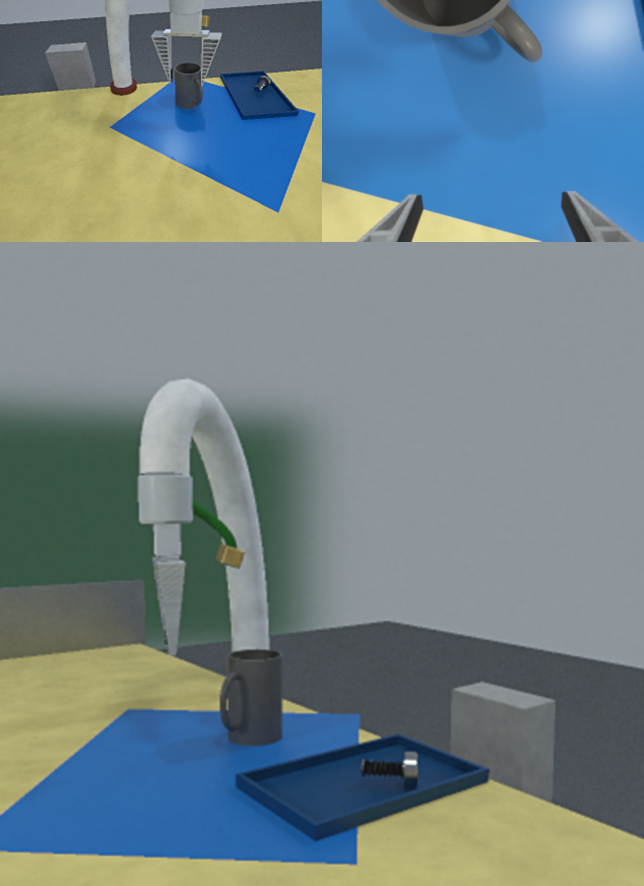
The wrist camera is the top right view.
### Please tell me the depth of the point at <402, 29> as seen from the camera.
221 mm

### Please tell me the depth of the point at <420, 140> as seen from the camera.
251 mm

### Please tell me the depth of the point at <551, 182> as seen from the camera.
264 mm

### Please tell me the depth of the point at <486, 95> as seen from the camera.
238 mm

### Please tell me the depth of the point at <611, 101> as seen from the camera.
238 mm

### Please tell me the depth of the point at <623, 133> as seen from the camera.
248 mm

